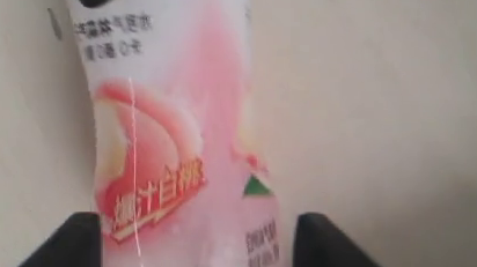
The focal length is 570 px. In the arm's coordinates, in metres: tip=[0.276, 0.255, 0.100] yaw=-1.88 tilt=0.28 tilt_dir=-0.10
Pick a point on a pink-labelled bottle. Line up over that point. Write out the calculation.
Pink-labelled bottle: at (162, 132)
Where the gripper would land: (201, 184)
Error right in the image ≈ -0.012 m
Error up in the image ≈ 0.016 m
Image right, in the arm's axes = (cos(yaw), sin(yaw)) = (cos(-1.88), sin(-1.88)) = (-0.304, -0.953)
Image up, in the arm's axes = (-sin(yaw), cos(yaw)) = (0.953, -0.304)
Move = error right × image right + error up × image up = -0.012 × (-0.304, -0.953) + 0.016 × (0.953, -0.304) = (0.019, 0.007) m
New position = tip + move = (0.276, 0.255) + (0.019, 0.007) = (0.295, 0.262) m
Length of the move = √(0.019² + 0.007²) = 0.02025 m
Lined up to begin with (within 0.02 m)? 0.02025 ≥ 0.02, so no
